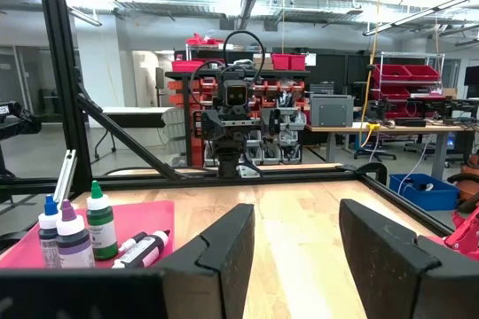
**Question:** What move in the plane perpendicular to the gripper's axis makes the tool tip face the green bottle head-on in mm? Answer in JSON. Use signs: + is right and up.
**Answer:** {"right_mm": -254, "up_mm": -155}

